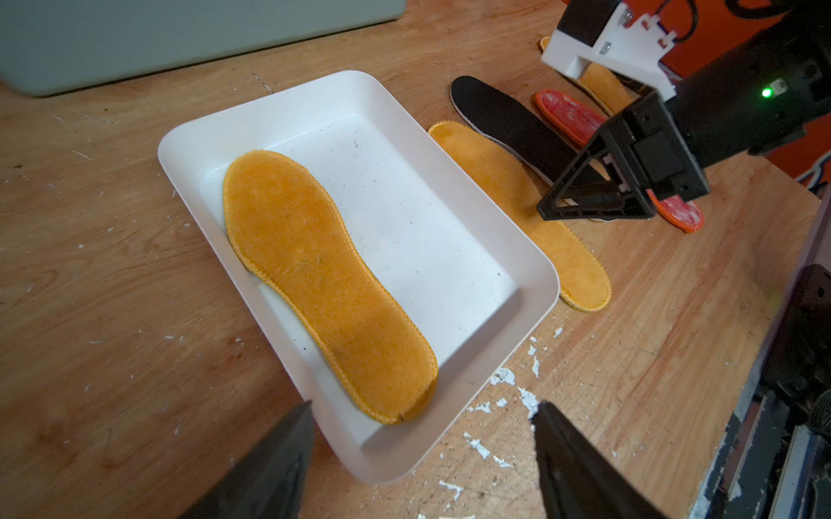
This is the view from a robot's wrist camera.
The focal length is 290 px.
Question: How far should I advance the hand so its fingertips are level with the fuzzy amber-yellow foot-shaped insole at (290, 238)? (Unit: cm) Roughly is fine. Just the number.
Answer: 14

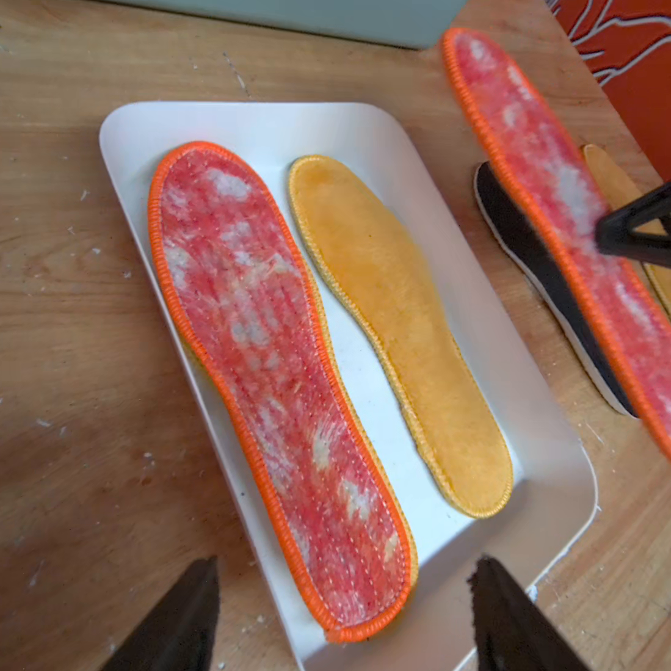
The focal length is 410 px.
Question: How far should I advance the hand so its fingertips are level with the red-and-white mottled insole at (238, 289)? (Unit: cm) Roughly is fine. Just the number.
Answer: 13

